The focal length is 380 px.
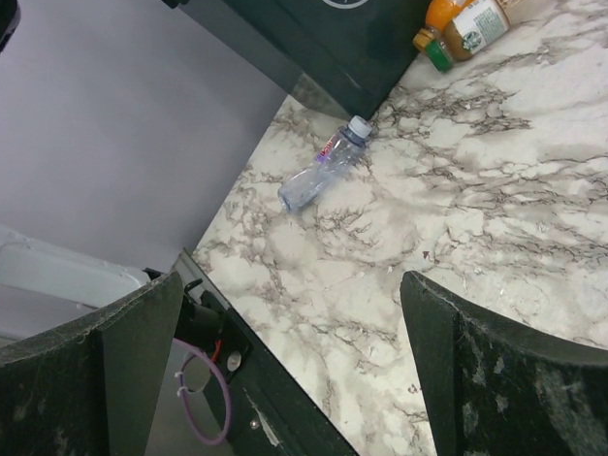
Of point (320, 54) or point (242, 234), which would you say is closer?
point (320, 54)

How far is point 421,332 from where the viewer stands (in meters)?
0.122

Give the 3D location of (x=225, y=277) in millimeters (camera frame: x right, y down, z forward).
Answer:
(-141, 90, 684)

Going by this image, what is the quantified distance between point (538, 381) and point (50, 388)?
88mm

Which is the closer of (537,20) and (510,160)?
(510,160)

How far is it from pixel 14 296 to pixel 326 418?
637 millimetres

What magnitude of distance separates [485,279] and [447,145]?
0.597 feet

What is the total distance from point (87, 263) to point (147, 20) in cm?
47.4

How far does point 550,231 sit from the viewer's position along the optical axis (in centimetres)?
33.6

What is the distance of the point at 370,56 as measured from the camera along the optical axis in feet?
1.745

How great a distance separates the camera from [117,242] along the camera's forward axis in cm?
77.8

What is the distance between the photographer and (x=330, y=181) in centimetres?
58.3

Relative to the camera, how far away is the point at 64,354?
7.8 centimetres

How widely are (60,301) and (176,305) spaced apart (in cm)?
75.3

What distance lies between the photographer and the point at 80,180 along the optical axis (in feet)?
2.326

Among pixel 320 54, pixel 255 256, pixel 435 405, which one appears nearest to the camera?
pixel 435 405

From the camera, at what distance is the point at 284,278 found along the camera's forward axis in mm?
566

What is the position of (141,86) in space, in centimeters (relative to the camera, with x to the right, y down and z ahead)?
(-30.8, -26.7, 71.5)

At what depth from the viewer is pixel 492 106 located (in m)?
0.439

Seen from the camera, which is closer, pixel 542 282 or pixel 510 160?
pixel 542 282

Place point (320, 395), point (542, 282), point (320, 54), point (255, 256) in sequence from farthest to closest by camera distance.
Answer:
1. point (255, 256)
2. point (320, 54)
3. point (320, 395)
4. point (542, 282)

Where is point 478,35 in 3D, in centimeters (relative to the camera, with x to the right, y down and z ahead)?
(21.3, -23.5, 46.0)

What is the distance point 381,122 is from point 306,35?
6.61 inches
